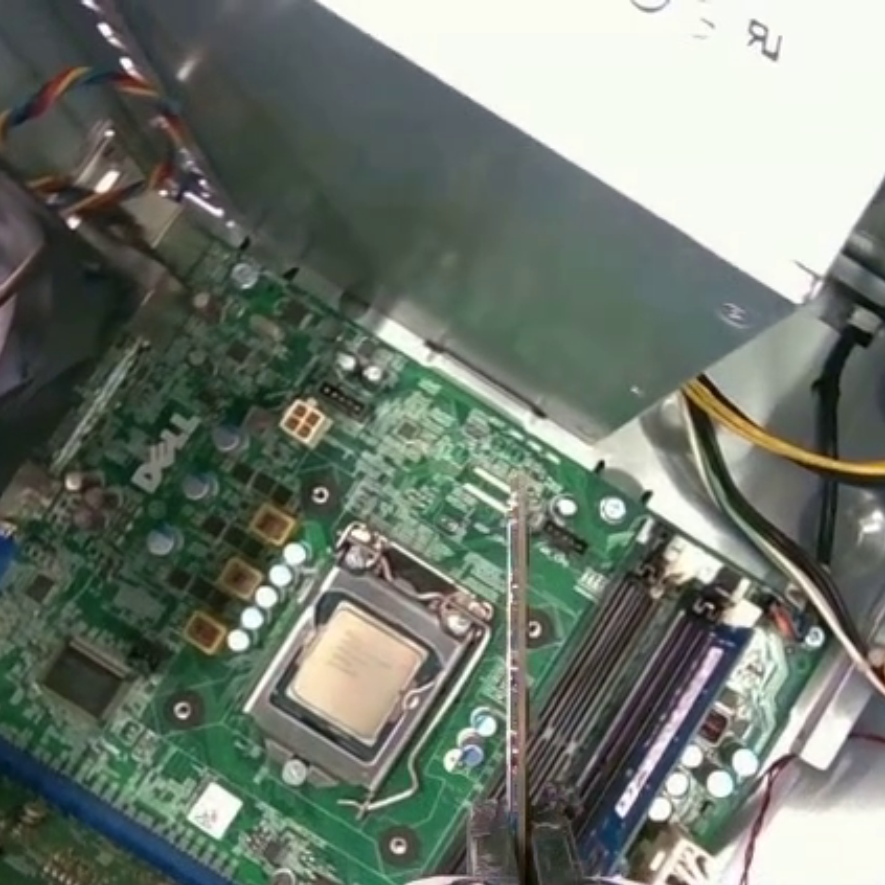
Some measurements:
To move the green motherboard at x=258, y=522 toward the frame edge it is already nearest, should the wrist yaw right or left?
[A] right
[B] left
=> [A]
To look directly at the green motherboard at x=258, y=522, should a person sharing the camera's viewpoint turn left or right?
[A] right
[B] left
=> [B]
